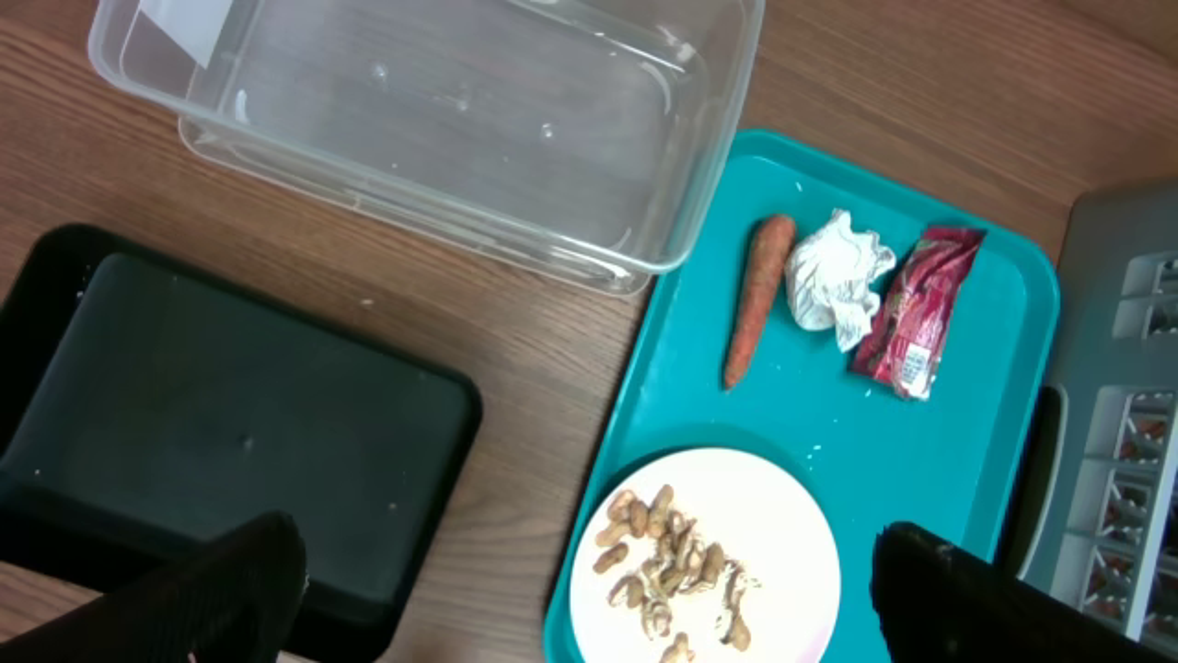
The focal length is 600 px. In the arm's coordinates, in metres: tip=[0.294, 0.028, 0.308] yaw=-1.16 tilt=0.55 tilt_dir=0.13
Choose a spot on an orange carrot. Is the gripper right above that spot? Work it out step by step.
Orange carrot: at (779, 229)
Where the gripper would land: (510, 413)
Error right in the picture ≈ 0.180 m
Error up in the picture ≈ 0.127 m
Picture right, in the arm's axes = (cos(yaw), sin(yaw)) = (cos(-1.16), sin(-1.16)) = (0.399, -0.917)
Picture up, in the arm's axes = (-sin(yaw), cos(yaw)) = (0.917, 0.399)
Move = error right × picture right + error up × picture up = 0.180 × (0.399, -0.917) + 0.127 × (0.917, 0.399) = (0.188, -0.114) m
Target = tip + move = (0.294, 0.028) + (0.188, -0.114) = (0.482, -0.086) m
Length of the move = √(0.188² + (-0.114)²) = 0.220 m
Lined up (within 0.02 m)? 0.220 ≥ 0.02, so no
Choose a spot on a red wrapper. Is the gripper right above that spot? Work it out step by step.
Red wrapper: at (897, 358)
Where the gripper would land: (510, 413)
Error right in the picture ≈ 0.270 m
Error up in the picture ≈ 0.039 m
Picture right, in the arm's axes = (cos(yaw), sin(yaw)) = (cos(-1.16), sin(-1.16)) = (0.399, -0.917)
Picture up, in the arm's axes = (-sin(yaw), cos(yaw)) = (0.917, 0.399)
Move = error right × picture right + error up × picture up = 0.270 × (0.399, -0.917) + 0.039 × (0.917, 0.399) = (0.143, -0.232) m
Target = tip + move = (0.294, 0.028) + (0.143, -0.232) = (0.437, -0.204) m
Length of the move = √(0.143² + (-0.232)²) = 0.273 m
Lined up (within 0.02 m)? 0.273 ≥ 0.02, so no
